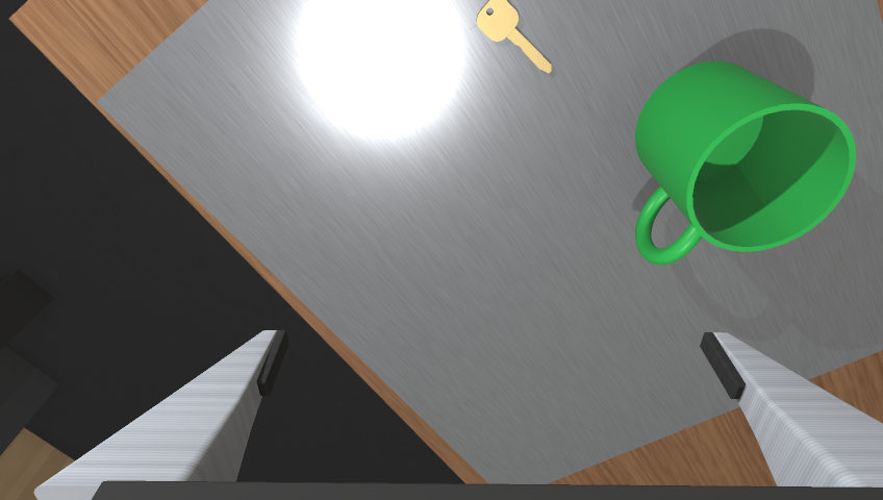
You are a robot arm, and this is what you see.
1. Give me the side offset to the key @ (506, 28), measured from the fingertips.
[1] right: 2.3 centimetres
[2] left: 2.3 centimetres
1
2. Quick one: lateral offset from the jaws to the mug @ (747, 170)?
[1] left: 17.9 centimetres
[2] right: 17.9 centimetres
2
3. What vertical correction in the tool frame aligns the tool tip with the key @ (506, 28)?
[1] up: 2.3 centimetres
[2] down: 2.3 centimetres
1
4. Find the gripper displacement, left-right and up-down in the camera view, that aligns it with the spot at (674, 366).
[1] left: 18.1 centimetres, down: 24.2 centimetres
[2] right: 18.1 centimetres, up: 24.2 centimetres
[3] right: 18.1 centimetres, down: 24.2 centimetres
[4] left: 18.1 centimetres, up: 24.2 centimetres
3
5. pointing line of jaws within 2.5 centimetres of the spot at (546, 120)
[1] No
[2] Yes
1
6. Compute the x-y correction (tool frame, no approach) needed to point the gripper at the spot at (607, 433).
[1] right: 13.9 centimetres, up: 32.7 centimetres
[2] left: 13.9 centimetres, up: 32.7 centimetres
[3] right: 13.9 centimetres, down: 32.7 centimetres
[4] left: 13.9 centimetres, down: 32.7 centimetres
3
